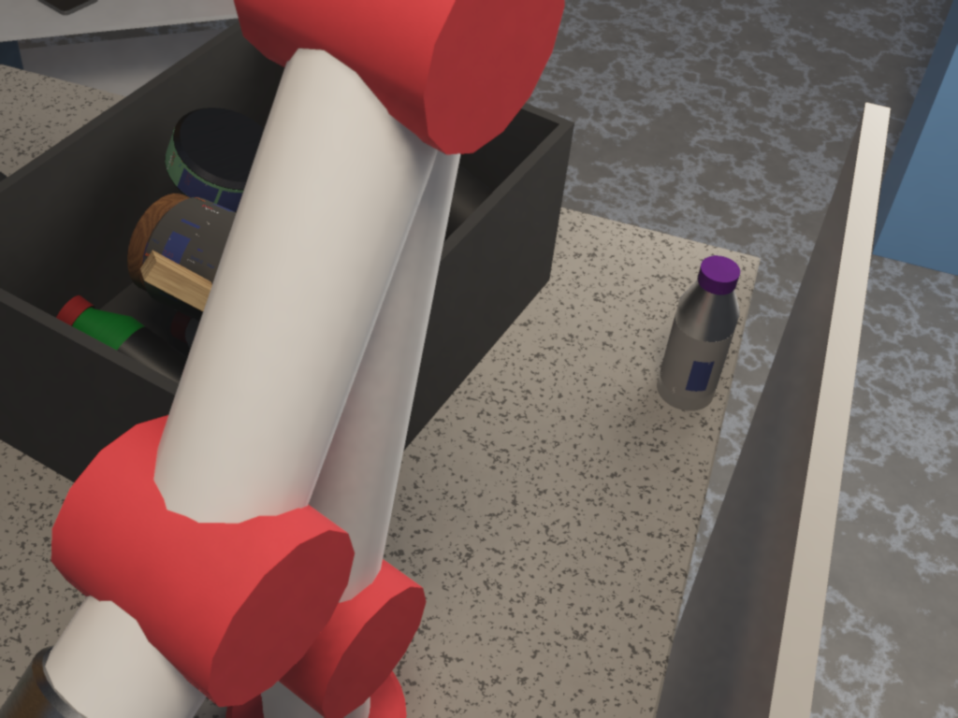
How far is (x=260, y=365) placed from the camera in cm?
46.9

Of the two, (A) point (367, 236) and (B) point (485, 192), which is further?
(B) point (485, 192)

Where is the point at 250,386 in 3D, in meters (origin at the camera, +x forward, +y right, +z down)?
(0.471, -0.086, 0.010)

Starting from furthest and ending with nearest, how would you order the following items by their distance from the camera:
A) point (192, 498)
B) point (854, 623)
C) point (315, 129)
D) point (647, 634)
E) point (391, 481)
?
point (854, 623), point (647, 634), point (391, 481), point (192, 498), point (315, 129)

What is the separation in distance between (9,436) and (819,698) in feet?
4.05

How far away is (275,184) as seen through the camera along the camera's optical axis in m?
0.46

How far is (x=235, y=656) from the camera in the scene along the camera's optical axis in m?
0.48

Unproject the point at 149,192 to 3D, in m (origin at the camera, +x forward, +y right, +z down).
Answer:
(1.030, -0.273, -0.138)

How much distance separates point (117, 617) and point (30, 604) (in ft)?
1.28

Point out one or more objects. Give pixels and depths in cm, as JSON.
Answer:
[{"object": "block", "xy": [176, 280], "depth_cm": 85.7}]

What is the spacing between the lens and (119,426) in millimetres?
824

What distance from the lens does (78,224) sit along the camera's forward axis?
0.97 m

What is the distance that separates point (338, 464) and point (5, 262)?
456 millimetres

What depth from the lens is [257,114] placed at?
1124mm

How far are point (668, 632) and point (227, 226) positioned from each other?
16.82 inches

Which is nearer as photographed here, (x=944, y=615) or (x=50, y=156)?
(x=50, y=156)

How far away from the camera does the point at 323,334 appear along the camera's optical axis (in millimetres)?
471

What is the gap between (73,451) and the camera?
885 millimetres
